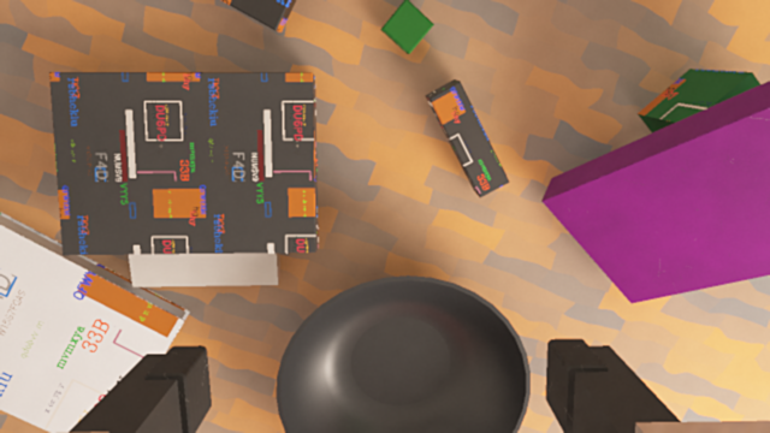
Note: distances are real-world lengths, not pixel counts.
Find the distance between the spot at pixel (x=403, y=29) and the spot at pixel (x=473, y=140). 77mm
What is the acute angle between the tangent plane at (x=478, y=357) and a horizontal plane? 37 degrees
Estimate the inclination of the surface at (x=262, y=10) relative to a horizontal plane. 0 degrees
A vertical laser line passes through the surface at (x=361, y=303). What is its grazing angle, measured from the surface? 49 degrees
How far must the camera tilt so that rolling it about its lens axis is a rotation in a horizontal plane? 17 degrees
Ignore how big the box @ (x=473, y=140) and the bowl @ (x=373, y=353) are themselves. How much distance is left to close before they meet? 56mm
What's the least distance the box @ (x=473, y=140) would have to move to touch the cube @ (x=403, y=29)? 28mm
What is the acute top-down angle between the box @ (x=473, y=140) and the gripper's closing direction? 63 degrees
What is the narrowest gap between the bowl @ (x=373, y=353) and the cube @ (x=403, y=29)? 132mm
